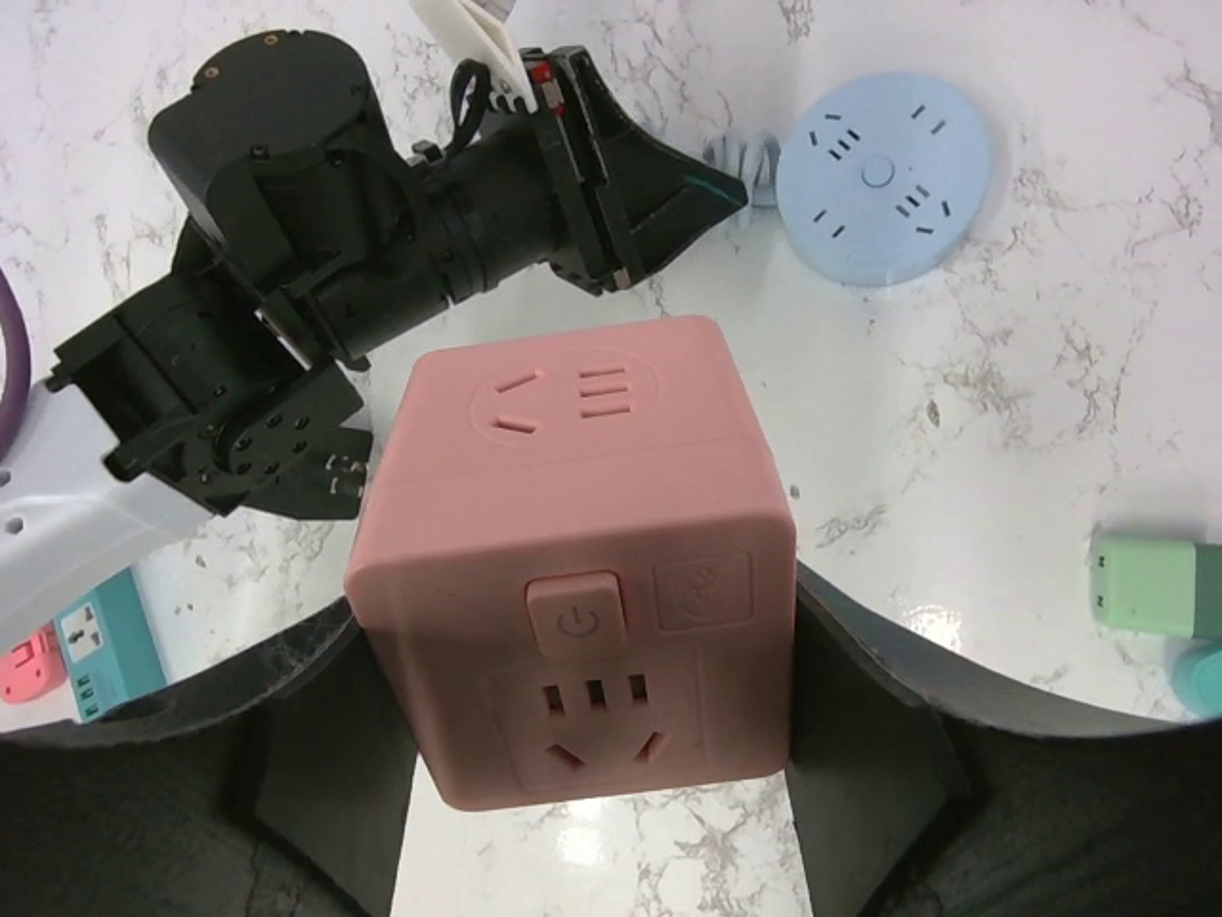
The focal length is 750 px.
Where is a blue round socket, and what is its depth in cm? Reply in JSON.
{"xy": [884, 170], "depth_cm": 36.8}
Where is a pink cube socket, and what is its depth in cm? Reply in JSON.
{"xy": [569, 572], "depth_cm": 9.9}
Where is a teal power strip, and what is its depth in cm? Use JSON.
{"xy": [107, 648], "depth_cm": 51.9}
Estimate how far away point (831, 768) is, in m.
0.101
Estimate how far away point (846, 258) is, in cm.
37.1
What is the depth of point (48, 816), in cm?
4.9
